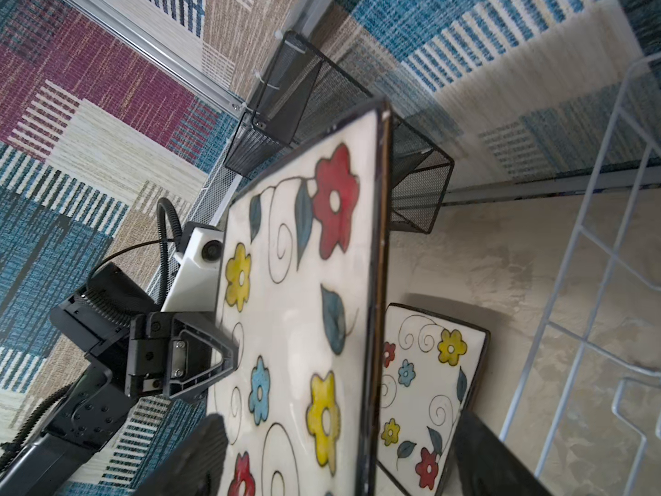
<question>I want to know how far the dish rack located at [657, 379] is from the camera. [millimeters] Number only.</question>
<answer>278</answer>
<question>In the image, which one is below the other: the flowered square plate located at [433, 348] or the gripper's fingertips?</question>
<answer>the gripper's fingertips</answer>
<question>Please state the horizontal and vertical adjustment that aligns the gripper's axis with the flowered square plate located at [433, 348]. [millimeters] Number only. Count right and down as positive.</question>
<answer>+130, +222</answer>
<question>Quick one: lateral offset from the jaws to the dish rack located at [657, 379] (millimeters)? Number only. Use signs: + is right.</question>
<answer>+282</answer>
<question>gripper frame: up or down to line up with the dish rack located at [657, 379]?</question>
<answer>down</answer>
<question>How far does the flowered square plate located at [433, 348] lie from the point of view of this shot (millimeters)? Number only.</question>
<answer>448</answer>
